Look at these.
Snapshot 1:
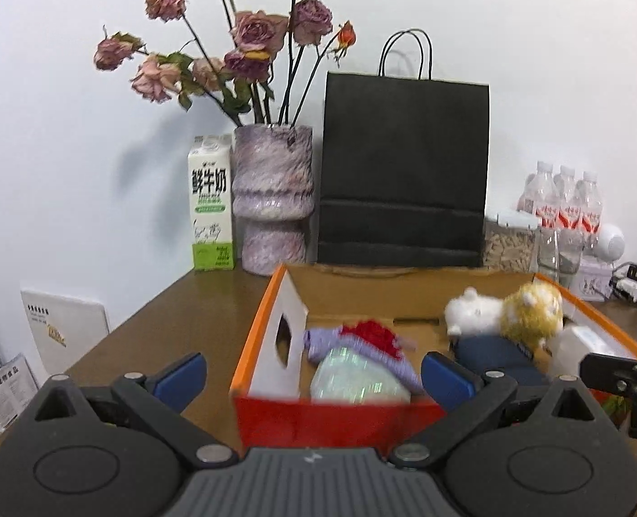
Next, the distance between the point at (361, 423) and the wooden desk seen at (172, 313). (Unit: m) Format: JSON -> {"estimate_m": 0.330}
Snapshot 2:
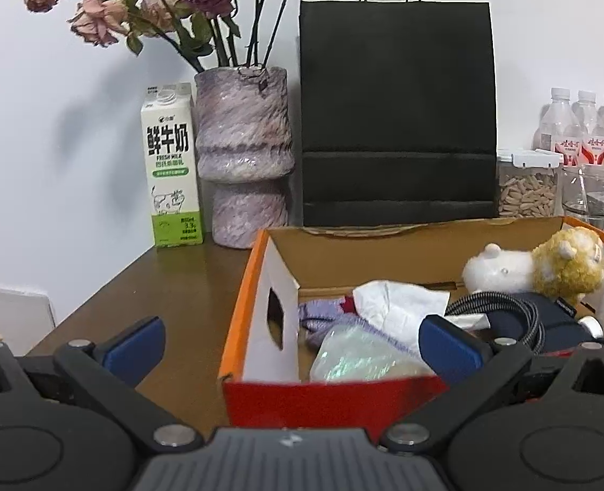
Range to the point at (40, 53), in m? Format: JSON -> {"estimate_m": 0.590}
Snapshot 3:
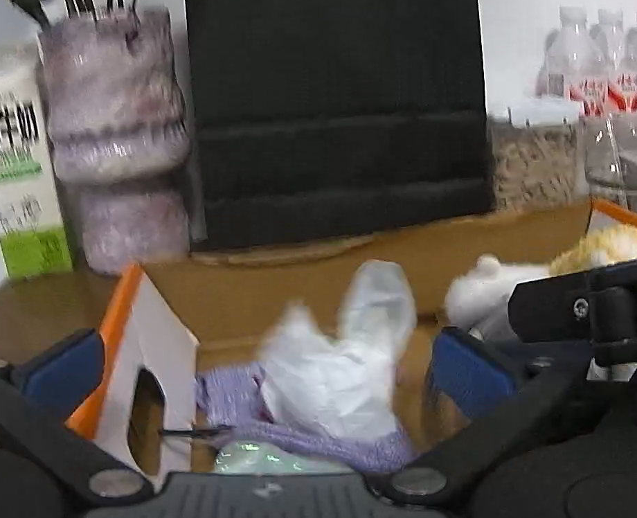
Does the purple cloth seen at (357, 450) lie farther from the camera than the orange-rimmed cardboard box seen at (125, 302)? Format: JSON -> {"estimate": false}
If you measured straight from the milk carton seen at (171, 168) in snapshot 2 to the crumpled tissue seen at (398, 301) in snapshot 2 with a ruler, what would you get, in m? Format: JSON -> {"estimate_m": 0.398}
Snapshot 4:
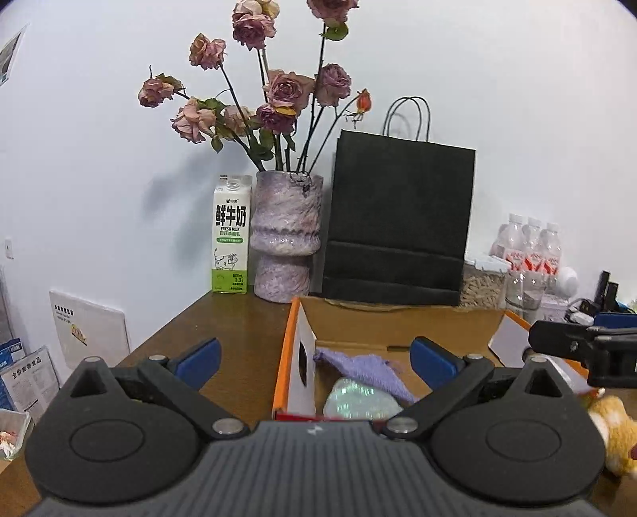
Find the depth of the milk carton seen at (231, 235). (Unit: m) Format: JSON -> {"estimate_m": 0.562}
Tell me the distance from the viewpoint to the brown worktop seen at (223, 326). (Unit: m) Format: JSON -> {"estimate_m": 0.443}
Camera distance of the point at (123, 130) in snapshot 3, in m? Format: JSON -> {"estimate_m": 0.410}
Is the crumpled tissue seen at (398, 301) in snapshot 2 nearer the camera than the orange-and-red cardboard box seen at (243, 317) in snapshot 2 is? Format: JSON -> {"estimate": false}
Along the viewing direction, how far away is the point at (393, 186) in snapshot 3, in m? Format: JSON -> {"estimate_m": 0.459}
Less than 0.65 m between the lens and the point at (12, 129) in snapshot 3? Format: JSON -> {"estimate": true}
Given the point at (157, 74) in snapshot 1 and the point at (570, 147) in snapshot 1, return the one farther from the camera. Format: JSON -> {"estimate": "point at (570, 147) in snapshot 1"}
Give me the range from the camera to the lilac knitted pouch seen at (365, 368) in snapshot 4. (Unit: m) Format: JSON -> {"estimate_m": 0.342}
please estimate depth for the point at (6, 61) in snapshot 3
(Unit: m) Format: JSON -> {"estimate_m": 0.416}
